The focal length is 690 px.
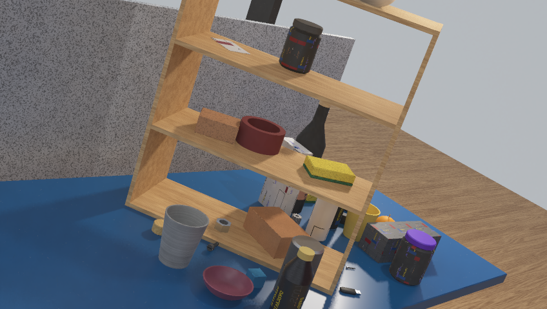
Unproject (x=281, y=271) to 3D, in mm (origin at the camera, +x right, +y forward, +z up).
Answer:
(16, 1328, -227)

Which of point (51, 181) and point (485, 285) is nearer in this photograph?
point (51, 181)

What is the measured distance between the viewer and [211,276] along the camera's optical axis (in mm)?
1305

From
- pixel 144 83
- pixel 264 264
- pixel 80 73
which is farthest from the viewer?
pixel 144 83

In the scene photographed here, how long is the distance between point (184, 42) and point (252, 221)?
0.426m

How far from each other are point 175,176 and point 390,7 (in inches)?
26.82

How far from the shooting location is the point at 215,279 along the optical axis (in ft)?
4.297

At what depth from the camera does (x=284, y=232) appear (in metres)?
1.470

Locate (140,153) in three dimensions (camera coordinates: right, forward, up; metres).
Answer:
(-0.281, 1.445, 0.002)

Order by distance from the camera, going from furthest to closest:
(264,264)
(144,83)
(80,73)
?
(144,83) > (80,73) > (264,264)

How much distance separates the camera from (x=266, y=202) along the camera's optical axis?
5.610ft

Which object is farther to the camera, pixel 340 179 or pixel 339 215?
pixel 339 215

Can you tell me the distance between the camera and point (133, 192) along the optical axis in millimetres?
1480

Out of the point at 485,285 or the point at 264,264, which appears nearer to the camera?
the point at 264,264

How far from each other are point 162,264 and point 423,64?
617mm

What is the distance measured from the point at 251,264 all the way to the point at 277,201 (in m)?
0.283

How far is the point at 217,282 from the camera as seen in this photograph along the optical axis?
1.308 meters

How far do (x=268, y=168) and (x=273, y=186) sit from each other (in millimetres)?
291

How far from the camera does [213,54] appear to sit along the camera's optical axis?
1.349 metres

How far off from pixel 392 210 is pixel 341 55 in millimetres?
521

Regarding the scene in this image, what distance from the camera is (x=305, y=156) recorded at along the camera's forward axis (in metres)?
1.547

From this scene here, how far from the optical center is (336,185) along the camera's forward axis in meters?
1.441

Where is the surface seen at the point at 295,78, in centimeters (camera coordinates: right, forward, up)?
(4.3, 137.4, 15.2)
